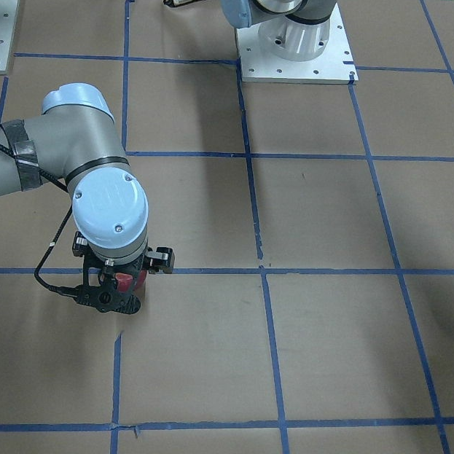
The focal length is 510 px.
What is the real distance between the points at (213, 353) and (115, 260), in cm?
27.6
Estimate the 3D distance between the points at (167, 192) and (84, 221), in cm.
43.8
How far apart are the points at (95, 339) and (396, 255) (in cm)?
53.9
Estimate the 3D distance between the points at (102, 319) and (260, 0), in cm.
60.0
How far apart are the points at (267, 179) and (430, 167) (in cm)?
32.8
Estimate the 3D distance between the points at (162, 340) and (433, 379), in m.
0.43
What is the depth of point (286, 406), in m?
0.76
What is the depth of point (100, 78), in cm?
105.3
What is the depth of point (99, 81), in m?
1.05
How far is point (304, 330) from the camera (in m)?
0.82
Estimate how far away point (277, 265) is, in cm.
86.9
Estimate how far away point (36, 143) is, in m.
0.55
